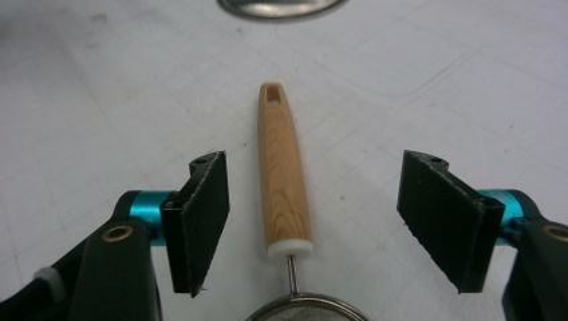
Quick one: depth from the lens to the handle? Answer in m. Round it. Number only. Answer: 0.14
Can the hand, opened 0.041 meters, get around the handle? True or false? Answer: true
